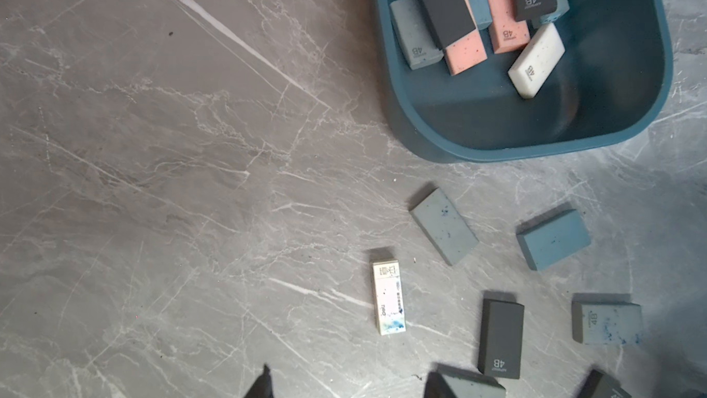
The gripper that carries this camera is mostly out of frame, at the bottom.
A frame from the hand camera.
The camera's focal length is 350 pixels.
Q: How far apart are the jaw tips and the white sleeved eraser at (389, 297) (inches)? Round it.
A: 5 inches
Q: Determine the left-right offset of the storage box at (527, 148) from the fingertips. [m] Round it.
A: 0.09 metres right
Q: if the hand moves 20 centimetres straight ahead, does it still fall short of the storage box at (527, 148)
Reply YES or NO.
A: NO
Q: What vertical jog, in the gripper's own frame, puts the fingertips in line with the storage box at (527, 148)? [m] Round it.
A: 0.03 metres up
